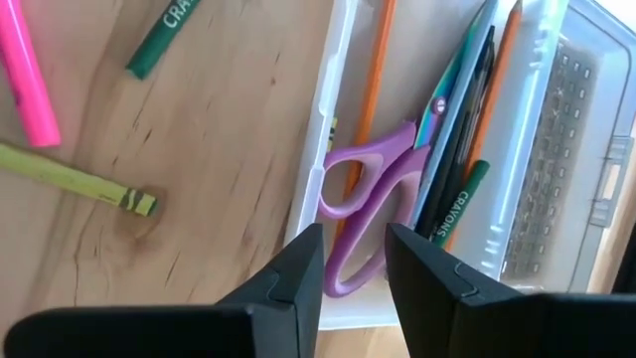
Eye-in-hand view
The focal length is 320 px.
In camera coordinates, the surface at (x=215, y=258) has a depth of 15.7 centimeters.
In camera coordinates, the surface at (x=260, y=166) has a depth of 16.0 centimeters.
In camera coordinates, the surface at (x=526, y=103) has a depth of 18.9 centimeters.
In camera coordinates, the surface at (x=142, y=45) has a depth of 12.7 centimeters.
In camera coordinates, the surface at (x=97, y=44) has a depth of 12.4 centimeters.
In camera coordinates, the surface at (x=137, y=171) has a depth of 13.7 centimeters.
